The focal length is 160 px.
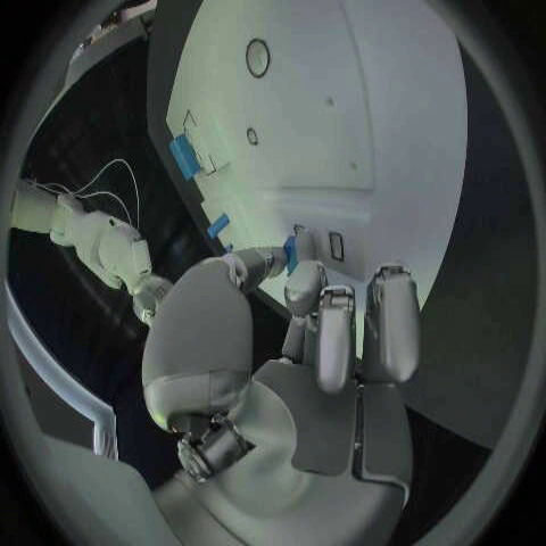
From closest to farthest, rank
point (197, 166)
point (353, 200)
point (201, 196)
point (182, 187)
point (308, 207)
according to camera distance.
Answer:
1. point (353, 200)
2. point (308, 207)
3. point (197, 166)
4. point (201, 196)
5. point (182, 187)

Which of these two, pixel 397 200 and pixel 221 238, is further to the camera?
pixel 221 238

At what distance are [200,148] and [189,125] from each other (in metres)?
0.029

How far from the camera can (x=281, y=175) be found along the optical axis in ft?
0.380

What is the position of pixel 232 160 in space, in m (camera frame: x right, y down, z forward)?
(-0.046, -0.099, 0.150)

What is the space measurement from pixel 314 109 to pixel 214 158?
127mm

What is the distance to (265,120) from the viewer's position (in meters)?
0.091

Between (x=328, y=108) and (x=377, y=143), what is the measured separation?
30 millimetres

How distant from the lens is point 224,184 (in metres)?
0.199

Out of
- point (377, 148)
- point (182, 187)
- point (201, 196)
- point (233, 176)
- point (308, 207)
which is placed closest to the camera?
point (377, 148)

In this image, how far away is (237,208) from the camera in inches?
8.25

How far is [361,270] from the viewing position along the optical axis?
11.5 centimetres

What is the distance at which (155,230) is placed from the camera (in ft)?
1.733

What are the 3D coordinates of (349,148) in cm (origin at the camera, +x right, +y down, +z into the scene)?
(4.1, -5.5, 6.9)

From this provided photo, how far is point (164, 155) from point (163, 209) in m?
0.198

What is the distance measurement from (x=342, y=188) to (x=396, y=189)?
0.035 m

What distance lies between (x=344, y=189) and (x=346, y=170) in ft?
0.047

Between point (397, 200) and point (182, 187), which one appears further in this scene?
point (182, 187)

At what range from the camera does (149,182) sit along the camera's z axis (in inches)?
17.57

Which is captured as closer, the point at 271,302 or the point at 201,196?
the point at 201,196

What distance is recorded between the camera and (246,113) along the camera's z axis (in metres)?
0.097

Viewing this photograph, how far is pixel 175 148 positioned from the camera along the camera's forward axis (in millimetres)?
181

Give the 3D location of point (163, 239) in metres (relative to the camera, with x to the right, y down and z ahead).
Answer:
(-0.475, -0.119, 0.559)
